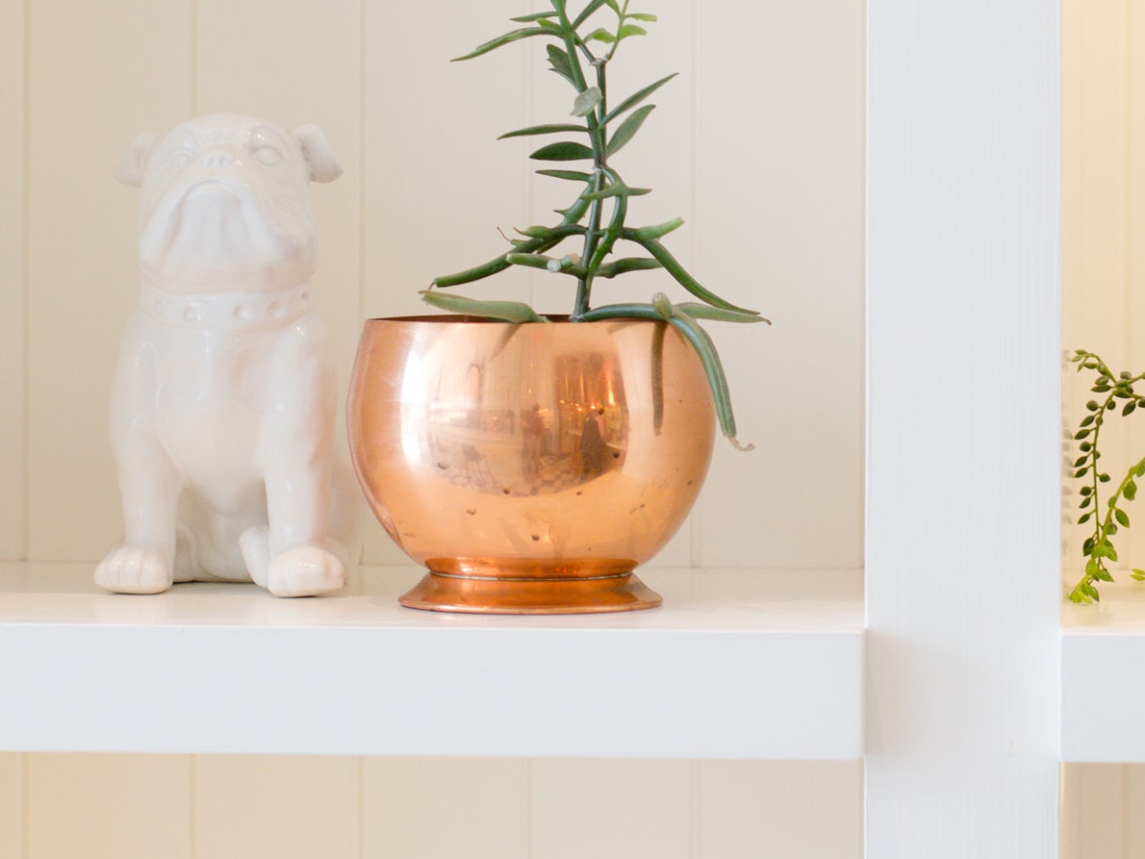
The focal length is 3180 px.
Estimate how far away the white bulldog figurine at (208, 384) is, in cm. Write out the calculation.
Edges: (232, 113), (220, 578)
Real size ≈ 25.1 cm
Apparent size = √((232 - 220)² + (578 - 113)²) = 465 px
Distance = focal length × real size / apparent size = 3180 × 25.1 / 465 = 171.7 cm
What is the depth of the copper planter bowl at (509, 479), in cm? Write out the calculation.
Edges: (350, 447), (714, 447)
Real size ≈ 19.0 cm
Apparent size = 714 - 350 = 364 px
Distance = focal length × real size / apparent size = 3180 × 19.0 / 364 = 166.0 cm
